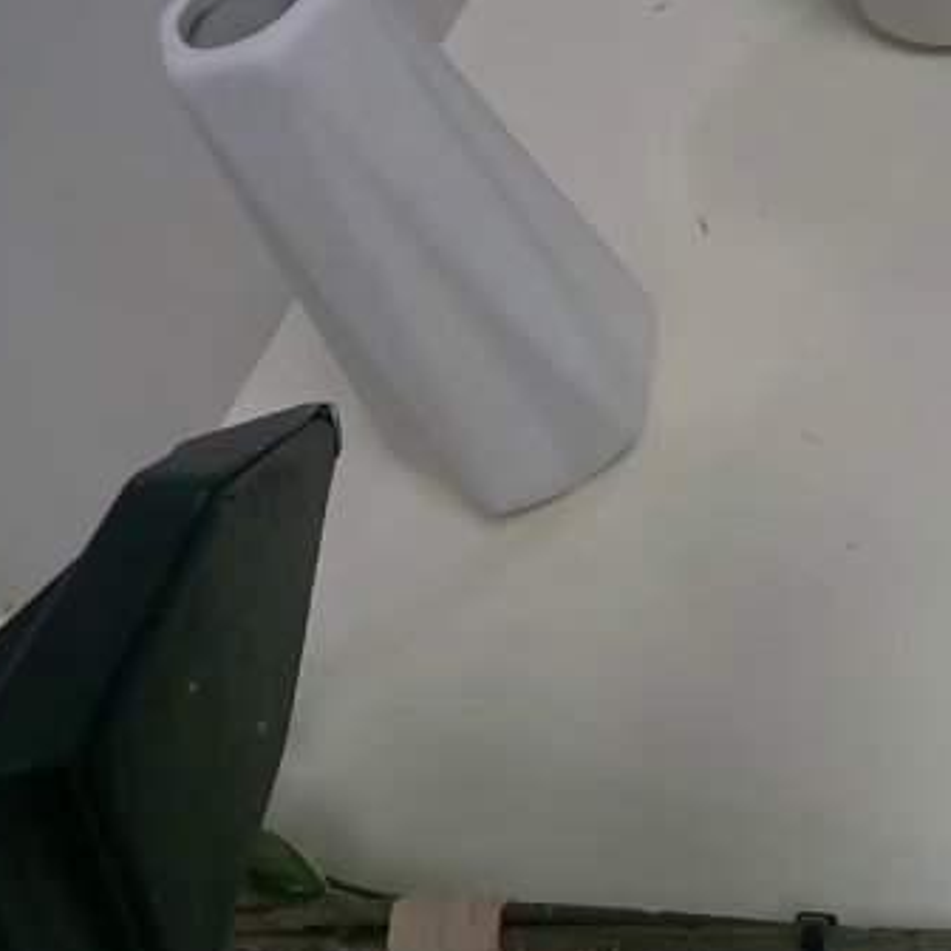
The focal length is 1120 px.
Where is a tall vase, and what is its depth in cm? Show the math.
Position in the image: (420, 233)
Edge pixels: (304, 304), (504, 134)
Size in pixels = √((504 − 304)² + (304 − 134)²) = 262 px
Actual size ≈ 5.8 cm
Distance from the camera = focal length × actual size ÷ size in pixels = 1120 × 5.8 ÷ 262 = 24.8 cm
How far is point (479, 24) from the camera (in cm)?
43.0
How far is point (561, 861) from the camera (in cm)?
24.4
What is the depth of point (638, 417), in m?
0.300
